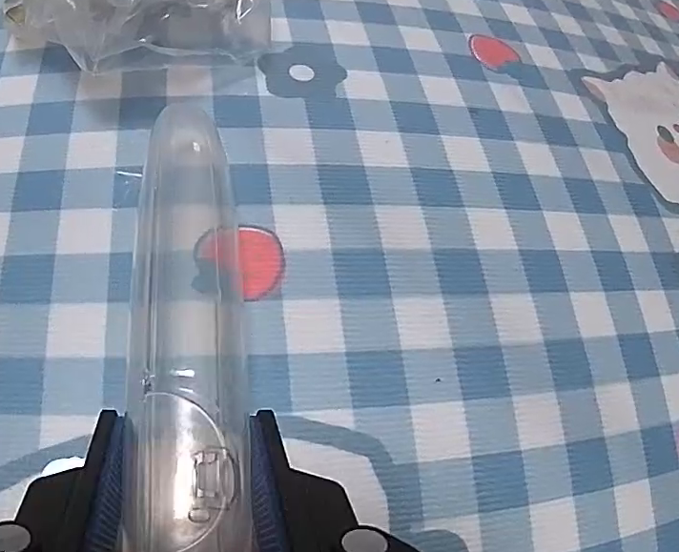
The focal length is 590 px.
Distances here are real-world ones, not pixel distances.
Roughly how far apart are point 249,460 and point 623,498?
0.106 metres

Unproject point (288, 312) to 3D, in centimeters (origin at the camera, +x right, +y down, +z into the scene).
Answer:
(-1.3, 0.9, 14.9)

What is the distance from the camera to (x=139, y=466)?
11.8 cm

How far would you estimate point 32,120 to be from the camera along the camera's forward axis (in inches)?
6.38

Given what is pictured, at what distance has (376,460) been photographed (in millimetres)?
135

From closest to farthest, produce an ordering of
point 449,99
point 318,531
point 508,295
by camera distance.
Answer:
point 318,531, point 508,295, point 449,99

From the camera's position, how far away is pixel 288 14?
21.1 centimetres

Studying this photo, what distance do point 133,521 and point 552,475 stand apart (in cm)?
10.6

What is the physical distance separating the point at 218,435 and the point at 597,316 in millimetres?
119

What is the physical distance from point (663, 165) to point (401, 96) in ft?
0.388

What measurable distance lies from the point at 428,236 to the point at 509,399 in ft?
0.169

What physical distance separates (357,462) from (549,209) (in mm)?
107

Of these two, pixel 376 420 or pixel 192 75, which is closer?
pixel 376 420

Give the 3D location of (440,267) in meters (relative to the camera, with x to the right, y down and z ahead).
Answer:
(0.029, -0.002, 0.166)

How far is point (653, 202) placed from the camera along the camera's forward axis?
0.204 m

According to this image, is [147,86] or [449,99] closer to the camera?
[147,86]

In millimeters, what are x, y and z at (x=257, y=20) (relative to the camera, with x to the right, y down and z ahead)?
(-24, -86, 184)

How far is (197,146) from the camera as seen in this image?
0.166 metres

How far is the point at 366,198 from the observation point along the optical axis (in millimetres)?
172

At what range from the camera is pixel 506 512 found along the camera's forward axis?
0.136m

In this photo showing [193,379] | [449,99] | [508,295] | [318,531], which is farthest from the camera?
[449,99]

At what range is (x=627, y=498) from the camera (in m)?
0.145
